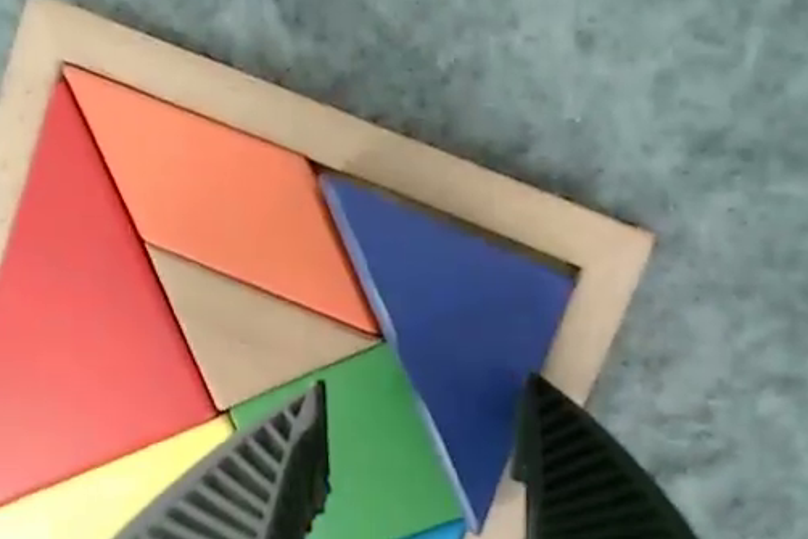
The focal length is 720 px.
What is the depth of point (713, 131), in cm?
13.4
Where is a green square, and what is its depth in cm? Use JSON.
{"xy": [393, 494], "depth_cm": 14.1}
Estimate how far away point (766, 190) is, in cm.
13.4
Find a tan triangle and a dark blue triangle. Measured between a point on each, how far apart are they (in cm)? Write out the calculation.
Tan triangle: at (253, 341), depth ≈ 13.9 cm
Dark blue triangle: at (467, 309), depth ≈ 13.3 cm
Gap in the image plane ≈ 4.1 cm
Depth gap = 13.9 - 13.3 = 0.6 cm
Total distance = √(gap in the image plane² + depth gap²) = √(4.1² + 0.6²) = 4.1 cm
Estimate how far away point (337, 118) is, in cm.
13.4
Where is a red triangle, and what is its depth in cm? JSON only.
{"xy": [86, 377], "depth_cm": 14.5}
